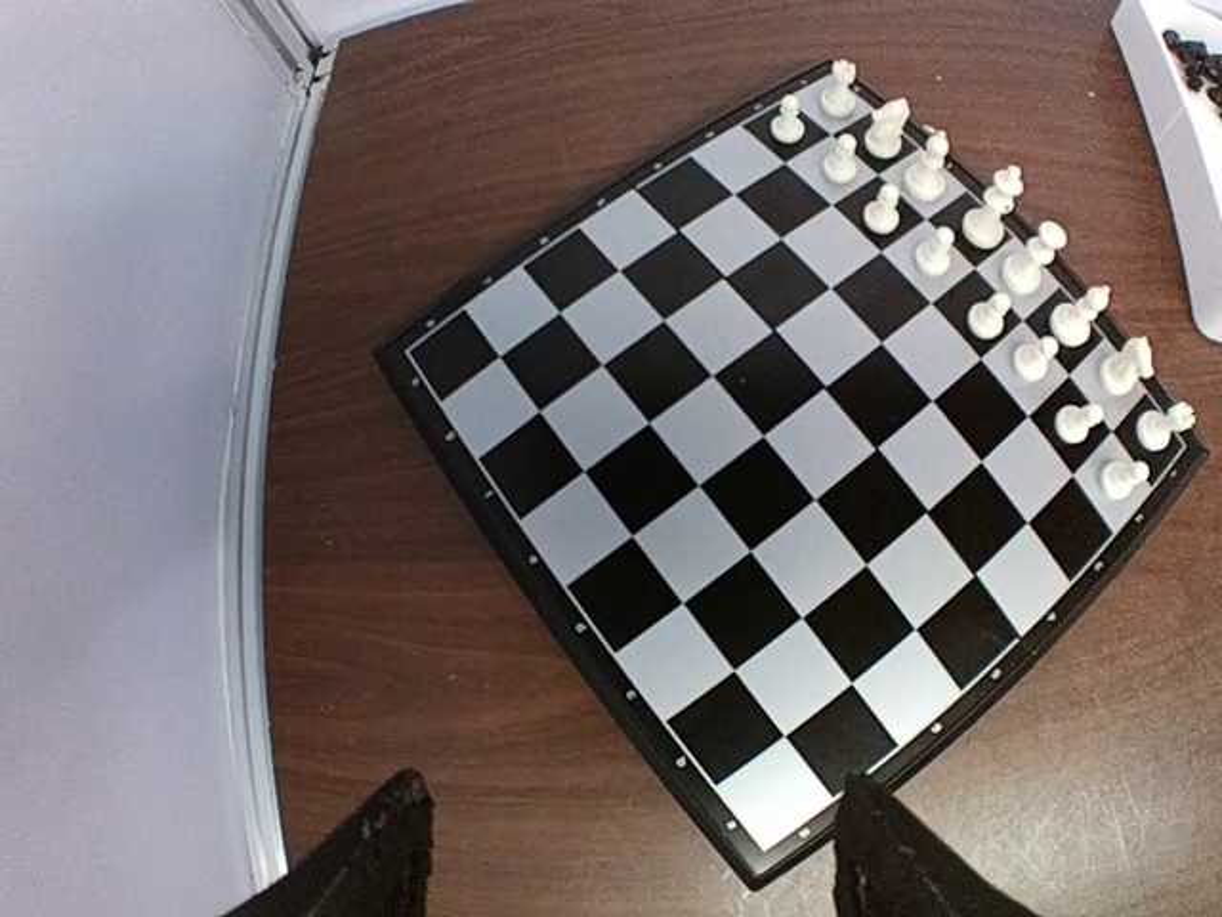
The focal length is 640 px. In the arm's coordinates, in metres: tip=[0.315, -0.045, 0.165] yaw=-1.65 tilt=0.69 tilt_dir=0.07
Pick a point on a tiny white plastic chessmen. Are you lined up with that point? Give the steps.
Tiny white plastic chessmen: pixel (787, 125)
Where the gripper would land if lowered vertically: (679, 716)
Error right in the image ≈ 0.058 m
Error up in the image ≈ 0.257 m
Image right, in the arm's axes = (cos(yaw), sin(yaw)) = (cos(-1.65), sin(-1.65)) = (-0.079, -0.997)
Image up, in the arm's axes = (-sin(yaw), cos(yaw)) = (0.997, -0.079)
Move = error right * image right + error up * image up = 0.058 * (-0.079, -0.997) + 0.257 * (0.997, -0.079) = (0.252, -0.078) m
Goal = tip + move = (0.315, -0.045) + (0.252, -0.078) = (0.567, -0.123) m
Distance to move = sqrt(0.252^2 + (-0.078)^2) = 0.264 m
Lined up (within 0.02 m)? 0.264 >= 0.02, so no
